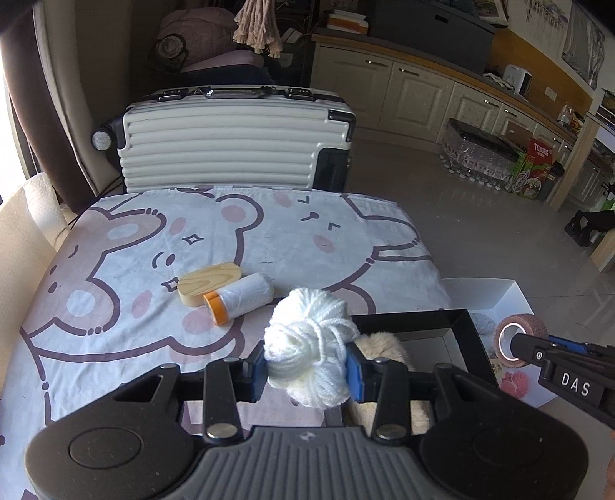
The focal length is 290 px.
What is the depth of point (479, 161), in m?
1.143
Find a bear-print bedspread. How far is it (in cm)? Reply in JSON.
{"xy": [107, 316], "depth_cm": 33.8}
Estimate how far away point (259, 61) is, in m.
0.787
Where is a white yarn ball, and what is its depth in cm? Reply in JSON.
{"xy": [310, 329], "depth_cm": 13.7}
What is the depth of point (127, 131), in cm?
42.4
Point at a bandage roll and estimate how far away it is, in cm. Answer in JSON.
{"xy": [250, 292], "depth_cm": 35.4}
